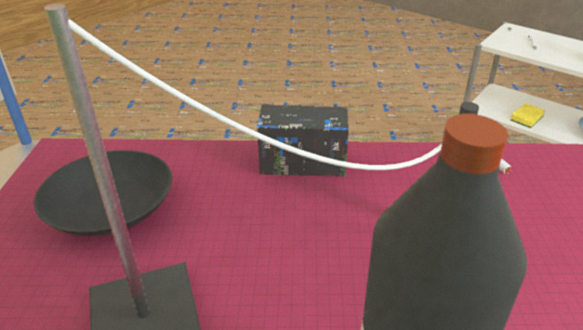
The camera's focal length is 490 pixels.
Looking through the camera, the bottle near 444,262 is about 24.2 cm away.
Of the bowl near 83,199 and point 435,96, the one in front from the camera's view is the bowl near 83,199.
The box near 305,136 lies at roughly 66.8 cm from the camera.
Between point 84,216 and the bottle near 444,262, the distance is 52.3 cm.
Point 334,130 has a depth from the camera of 65.9 cm.
